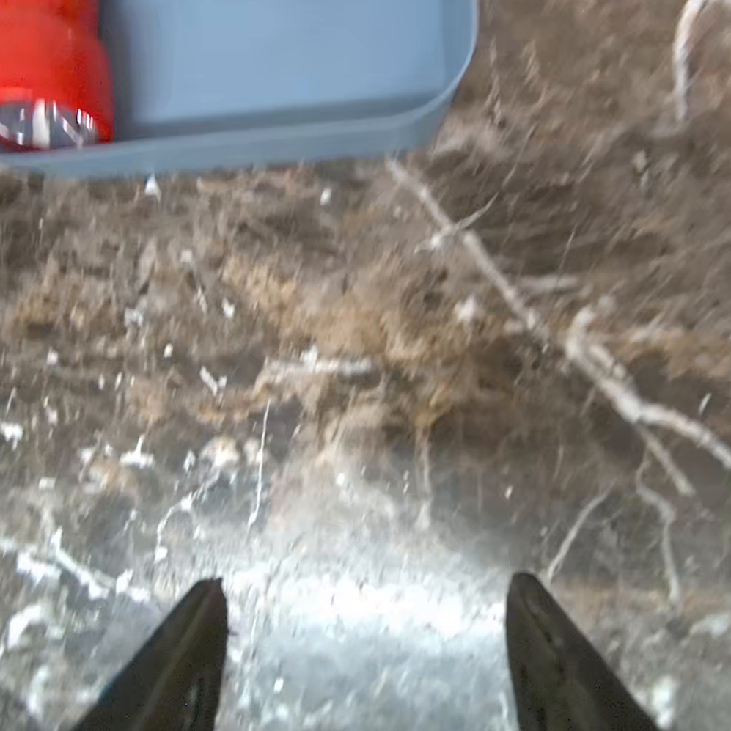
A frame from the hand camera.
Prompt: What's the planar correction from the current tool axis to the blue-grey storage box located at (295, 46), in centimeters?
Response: 2.9 cm left / 9.2 cm up

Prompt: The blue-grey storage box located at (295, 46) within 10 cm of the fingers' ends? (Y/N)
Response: N

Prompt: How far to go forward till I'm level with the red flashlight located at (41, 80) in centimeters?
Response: approx. 11.7 cm

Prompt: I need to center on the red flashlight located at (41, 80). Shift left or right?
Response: left

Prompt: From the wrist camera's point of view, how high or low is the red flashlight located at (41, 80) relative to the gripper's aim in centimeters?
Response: 8.2 cm up

